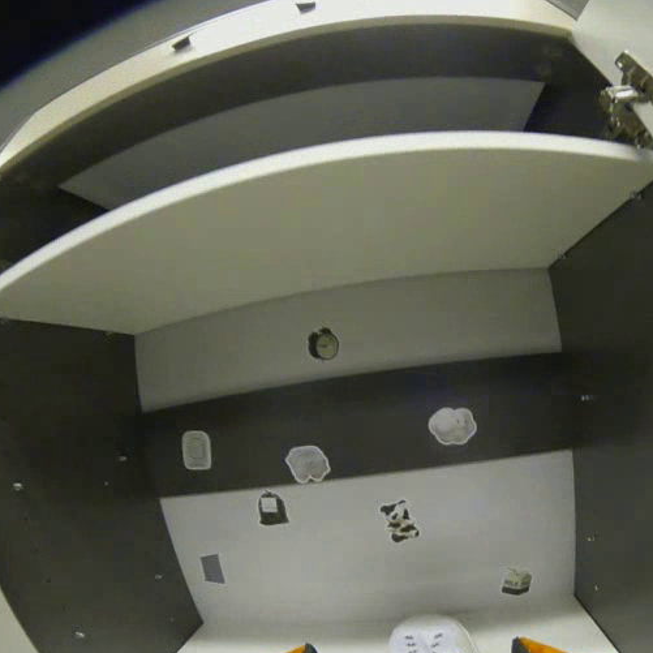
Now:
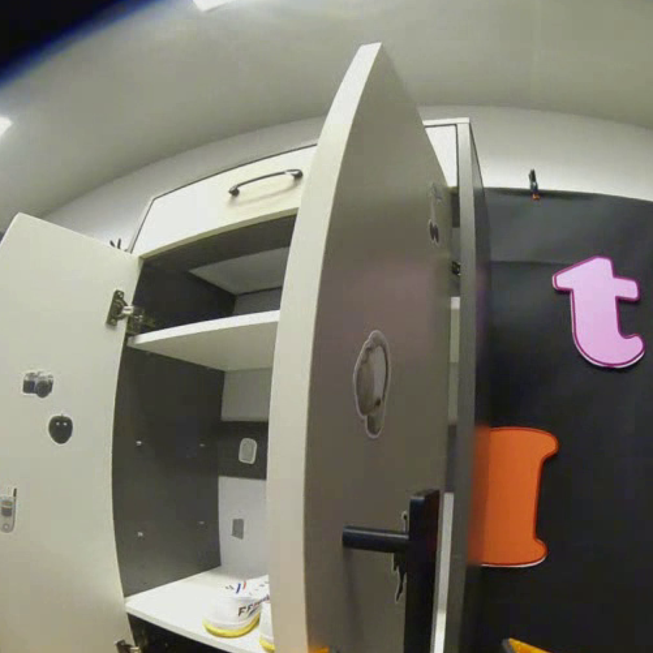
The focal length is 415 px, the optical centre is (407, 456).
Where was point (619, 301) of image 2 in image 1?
hidden
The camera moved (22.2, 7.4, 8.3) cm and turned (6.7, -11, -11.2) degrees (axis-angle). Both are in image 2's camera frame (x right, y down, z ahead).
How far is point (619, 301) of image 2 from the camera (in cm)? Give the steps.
Same point in image 1: hidden, so can't triangulate
Depth by eye ≈ 73.1 cm
